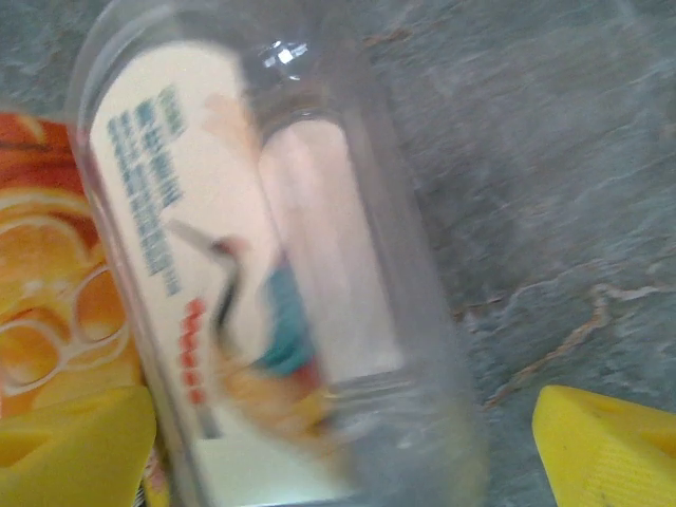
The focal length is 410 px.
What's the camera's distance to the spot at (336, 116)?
12 cm, roughly.

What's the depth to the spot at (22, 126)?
The depth is 9 cm.

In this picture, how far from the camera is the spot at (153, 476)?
Roughly 12 cm.

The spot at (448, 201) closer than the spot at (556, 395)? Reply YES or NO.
NO

